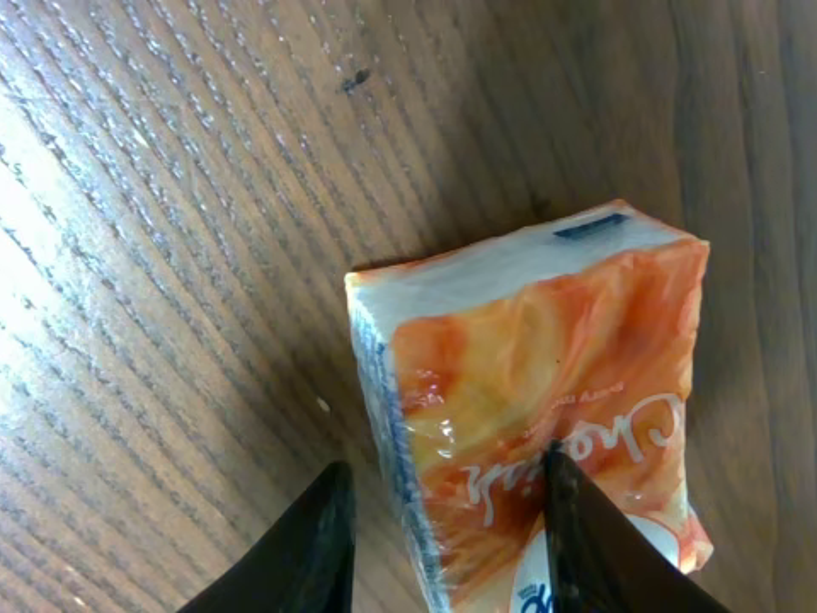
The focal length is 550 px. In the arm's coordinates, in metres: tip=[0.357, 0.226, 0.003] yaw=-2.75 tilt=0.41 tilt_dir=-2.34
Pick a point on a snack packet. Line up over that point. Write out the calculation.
Snack packet: pixel (523, 334)
Going straight down, the gripper lands at: (436, 507)
Error right in the image ≈ 0.009 m
Error up in the image ≈ 0.034 m
Image right, in the arm's axes = (cos(yaw), sin(yaw)) = (cos(-2.75), sin(-2.75)) = (-0.924, -0.382)
Image up, in the arm's axes = (-sin(yaw), cos(yaw)) = (0.382, -0.924)
Move = error right * image right + error up * image up = 0.009 * (-0.924, -0.382) + 0.034 * (0.382, -0.924) = (0.005, -0.035) m
Goal = tip + move = (0.357, 0.226) + (0.005, -0.035) = (0.362, 0.191) m
Distance to move = sqrt(0.005^2 + (-0.035)^2) = 0.035 m
Lined up before the move (within 0.02 m)? 0.035 >= 0.02, so no
